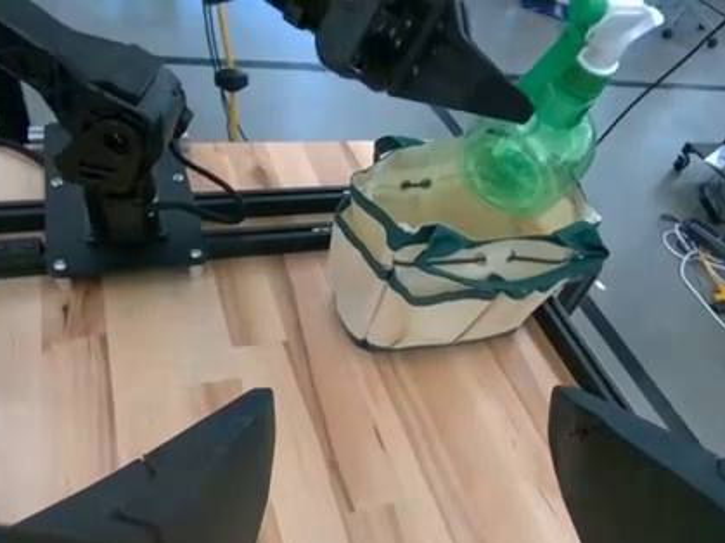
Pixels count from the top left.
Operator: how much further forward from fingertips to the bag seen at [445, 268]
Robot: About 281 millimeters
Operator: What's the left-right and up-down distance between where the gripper is pointing and the green spray bottle seen at [526, 161]?
Robot: Right by 95 millimeters and up by 20 millimeters
Operator: How far is the green spray bottle seen at [526, 161] in front of your fingers, counting only the direction they point?
Robot: About 280 millimeters
Operator: Is the gripper pointing at the bag seen at [445, 268] tightly enough, meaning within 48 millimeters? (Y/N)
Robot: N
